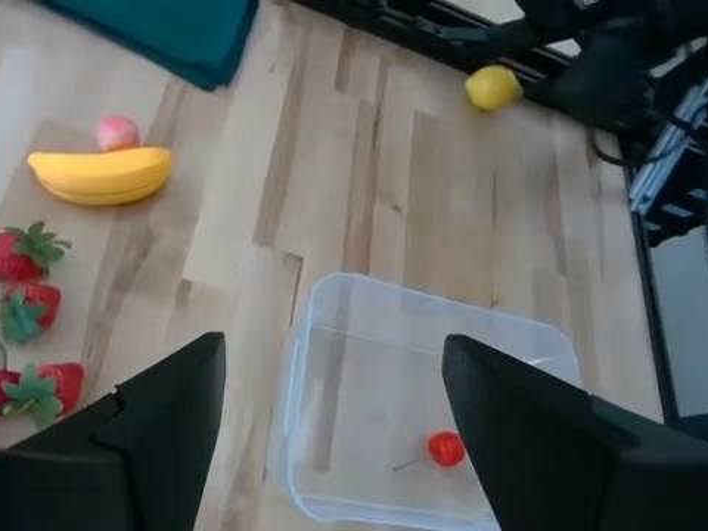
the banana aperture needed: 4 cm.
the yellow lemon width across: 5 cm.
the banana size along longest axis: 9 cm.
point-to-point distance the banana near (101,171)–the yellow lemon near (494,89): 40 cm.
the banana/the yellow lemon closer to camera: The banana.
